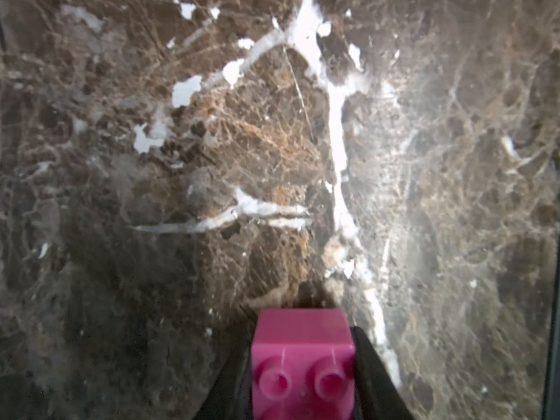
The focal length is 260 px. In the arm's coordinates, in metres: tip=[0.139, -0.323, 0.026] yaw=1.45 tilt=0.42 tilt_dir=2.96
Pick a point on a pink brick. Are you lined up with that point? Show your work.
Pink brick: pixel (304, 363)
Spot straight below the gripper: (297, 338)
Error right in the image: about 0.002 m
Error up in the image: about 0.002 m
Image right, in the arm's axes = (cos(yaw), sin(yaw)) = (cos(1.45), sin(1.45)) = (0.121, 0.993)
Image up, in the arm's axes = (-sin(yaw), cos(yaw)) = (-0.993, 0.121)
Move = error right * image right + error up * image up = 0.002 * (0.121, 0.993) + 0.002 * (-0.993, 0.121) = (-0.002, 0.002) m
New position = tip + move = (0.139, -0.323) + (-0.002, 0.002) = (0.137, -0.321) m
Length of the move = sqrt((-0.002)^2 + 0.002^2) = 0.003 m
Lined up (within 0.02 m)? 0.003 < 0.02, so yes
